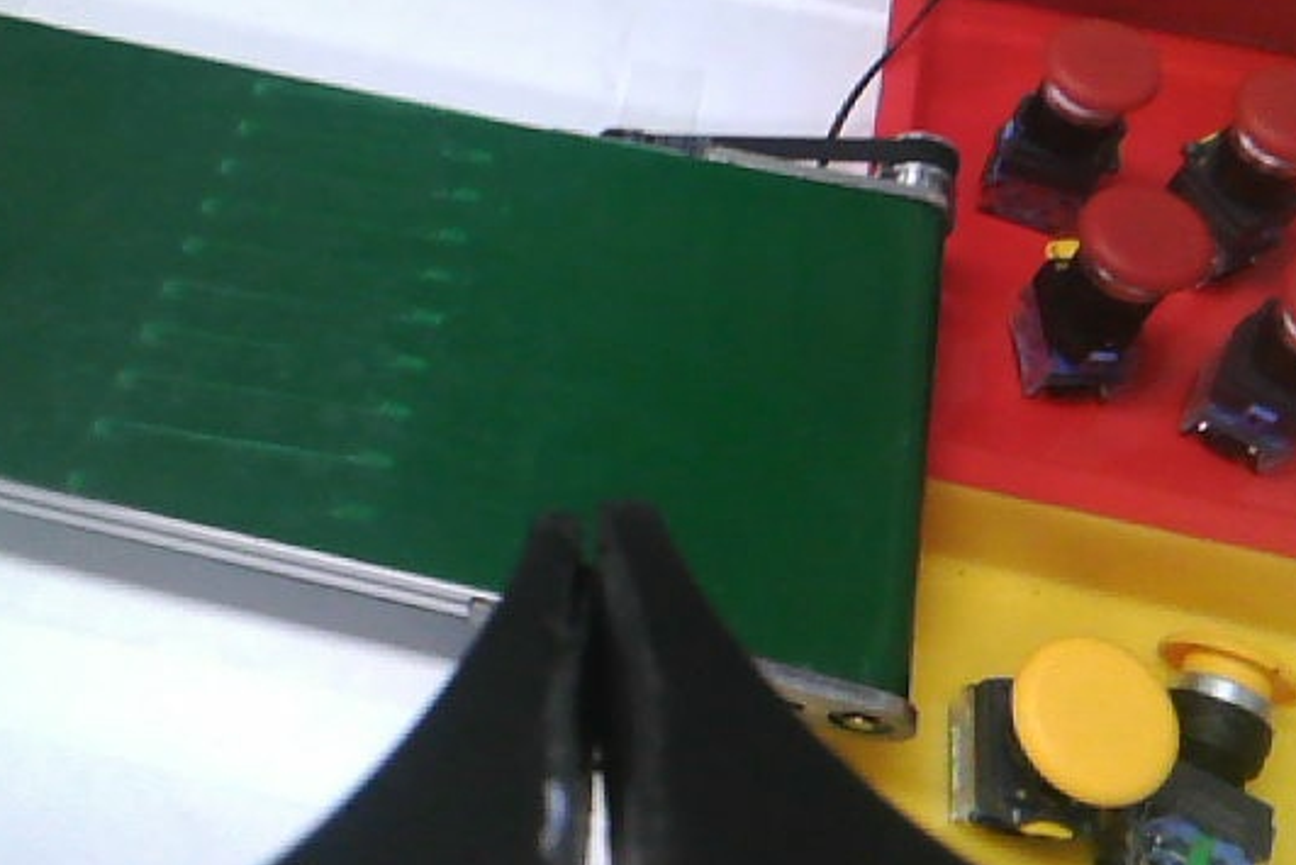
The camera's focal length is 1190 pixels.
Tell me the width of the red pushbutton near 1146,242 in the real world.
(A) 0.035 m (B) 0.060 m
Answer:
(A) 0.035 m
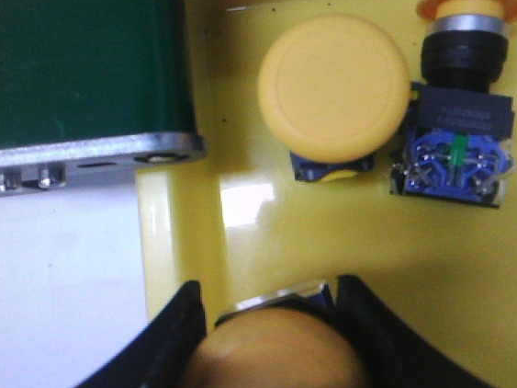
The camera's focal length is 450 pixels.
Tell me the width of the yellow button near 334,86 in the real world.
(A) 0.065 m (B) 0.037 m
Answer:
(B) 0.037 m
